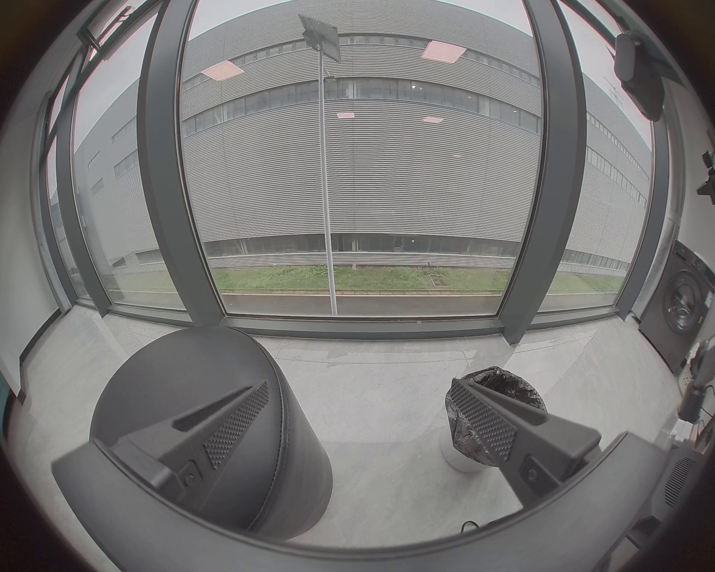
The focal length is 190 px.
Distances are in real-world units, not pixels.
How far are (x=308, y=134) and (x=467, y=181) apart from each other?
55.4 centimetres

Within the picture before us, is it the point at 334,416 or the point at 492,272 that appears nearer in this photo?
the point at 334,416

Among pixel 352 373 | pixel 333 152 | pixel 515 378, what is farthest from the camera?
pixel 352 373

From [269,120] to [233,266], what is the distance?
59.4 cm

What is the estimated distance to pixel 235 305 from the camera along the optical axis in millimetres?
859

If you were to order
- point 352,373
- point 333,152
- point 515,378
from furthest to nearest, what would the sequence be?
point 352,373, point 333,152, point 515,378

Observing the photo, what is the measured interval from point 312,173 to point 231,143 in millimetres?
333

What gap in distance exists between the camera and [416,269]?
0.740 meters

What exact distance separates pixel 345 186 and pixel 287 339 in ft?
2.199

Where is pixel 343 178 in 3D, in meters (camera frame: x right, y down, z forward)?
(-0.048, -0.357, 0.579)

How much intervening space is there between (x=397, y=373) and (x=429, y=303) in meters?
0.336

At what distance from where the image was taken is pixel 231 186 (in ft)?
1.907

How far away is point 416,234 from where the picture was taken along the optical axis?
0.669m

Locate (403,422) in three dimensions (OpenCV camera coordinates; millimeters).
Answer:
(142, 420, 517)

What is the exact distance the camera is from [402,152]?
0.531 meters

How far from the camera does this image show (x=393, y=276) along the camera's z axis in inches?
29.95

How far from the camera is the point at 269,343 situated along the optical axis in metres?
0.795

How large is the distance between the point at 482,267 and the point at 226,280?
1.137 meters

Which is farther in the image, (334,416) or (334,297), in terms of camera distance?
(334,297)

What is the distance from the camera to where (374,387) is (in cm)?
62.7

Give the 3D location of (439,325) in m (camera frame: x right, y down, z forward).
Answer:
(0.369, 0.172, 0.827)

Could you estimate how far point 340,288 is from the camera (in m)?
0.794

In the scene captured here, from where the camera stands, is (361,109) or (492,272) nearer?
(361,109)
